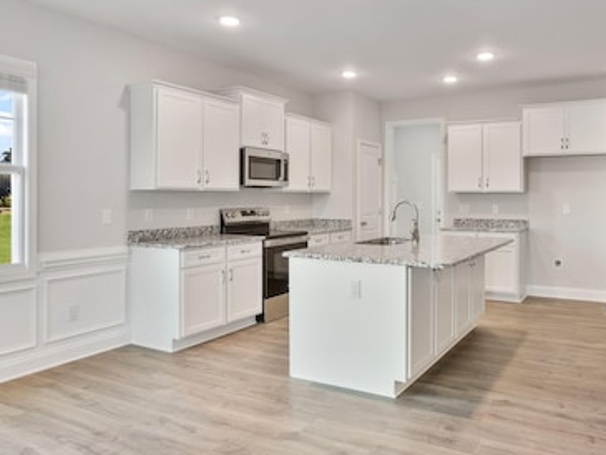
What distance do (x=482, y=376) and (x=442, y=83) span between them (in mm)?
3776

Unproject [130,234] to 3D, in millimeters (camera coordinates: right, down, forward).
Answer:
(-1486, 52, 4641)

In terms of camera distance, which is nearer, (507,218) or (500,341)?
(500,341)

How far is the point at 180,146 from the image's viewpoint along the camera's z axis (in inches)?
181

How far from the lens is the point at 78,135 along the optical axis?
4226mm

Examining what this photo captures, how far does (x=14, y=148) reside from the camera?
154 inches

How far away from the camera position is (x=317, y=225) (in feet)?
22.2

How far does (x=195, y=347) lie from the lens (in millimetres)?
4499

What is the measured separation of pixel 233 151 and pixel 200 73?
0.89 m

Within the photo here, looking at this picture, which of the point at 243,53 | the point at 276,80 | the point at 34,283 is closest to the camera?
the point at 34,283

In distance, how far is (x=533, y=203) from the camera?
6.09 meters

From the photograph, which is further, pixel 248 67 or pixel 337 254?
pixel 248 67

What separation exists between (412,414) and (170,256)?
242cm

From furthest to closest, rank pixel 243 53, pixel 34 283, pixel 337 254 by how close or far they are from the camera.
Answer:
pixel 243 53
pixel 34 283
pixel 337 254

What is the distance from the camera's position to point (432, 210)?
25.7 ft

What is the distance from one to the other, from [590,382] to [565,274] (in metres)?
3.00

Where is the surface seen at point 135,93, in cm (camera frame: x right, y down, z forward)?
(-144, -118, 452)

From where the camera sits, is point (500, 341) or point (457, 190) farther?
point (457, 190)

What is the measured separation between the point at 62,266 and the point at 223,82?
8.16 feet

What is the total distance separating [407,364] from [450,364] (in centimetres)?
81

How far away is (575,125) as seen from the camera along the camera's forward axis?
5.35m

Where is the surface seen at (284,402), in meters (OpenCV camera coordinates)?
(-0.09, 1.09, 3.22)

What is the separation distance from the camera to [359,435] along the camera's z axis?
9.00ft
